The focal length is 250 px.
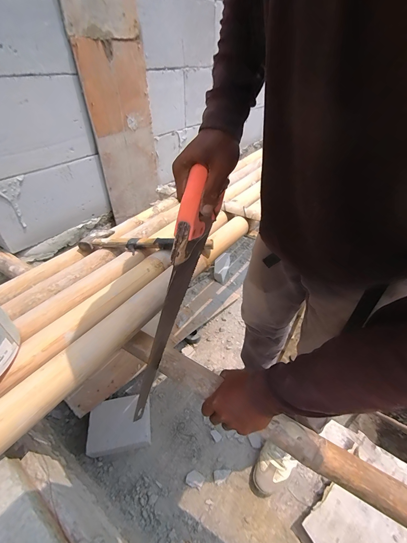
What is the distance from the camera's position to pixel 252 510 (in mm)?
724

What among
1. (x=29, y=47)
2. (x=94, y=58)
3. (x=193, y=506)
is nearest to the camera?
(x=29, y=47)

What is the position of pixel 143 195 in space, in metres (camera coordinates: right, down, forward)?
(-0.243, -0.307, 0.994)

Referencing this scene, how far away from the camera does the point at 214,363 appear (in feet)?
3.537

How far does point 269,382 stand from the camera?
369 millimetres

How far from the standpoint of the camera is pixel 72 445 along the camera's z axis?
82.7 cm

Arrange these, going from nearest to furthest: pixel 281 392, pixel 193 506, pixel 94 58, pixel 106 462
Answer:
pixel 281 392, pixel 94 58, pixel 193 506, pixel 106 462

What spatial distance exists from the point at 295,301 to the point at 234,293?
0.756m

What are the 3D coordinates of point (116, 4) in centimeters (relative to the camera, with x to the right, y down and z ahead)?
(-23.3, -71.5, 65.6)

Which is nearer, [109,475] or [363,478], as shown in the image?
[363,478]

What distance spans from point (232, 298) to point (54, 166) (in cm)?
95.6

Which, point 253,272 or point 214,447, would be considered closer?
point 253,272

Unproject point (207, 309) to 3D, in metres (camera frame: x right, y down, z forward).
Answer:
(0.022, 0.191, 1.244)

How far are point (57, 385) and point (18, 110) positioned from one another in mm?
636

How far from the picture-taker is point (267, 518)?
2.332 ft

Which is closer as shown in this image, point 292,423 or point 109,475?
point 292,423

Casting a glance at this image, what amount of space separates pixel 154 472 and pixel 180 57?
1.434 meters

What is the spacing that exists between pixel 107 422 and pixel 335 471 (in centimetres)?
71.3

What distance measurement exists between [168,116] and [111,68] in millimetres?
287

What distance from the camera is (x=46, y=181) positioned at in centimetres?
69.5

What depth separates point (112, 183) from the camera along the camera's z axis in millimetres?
862

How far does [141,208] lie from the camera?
101.3 centimetres

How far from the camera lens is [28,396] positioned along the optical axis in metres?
0.334
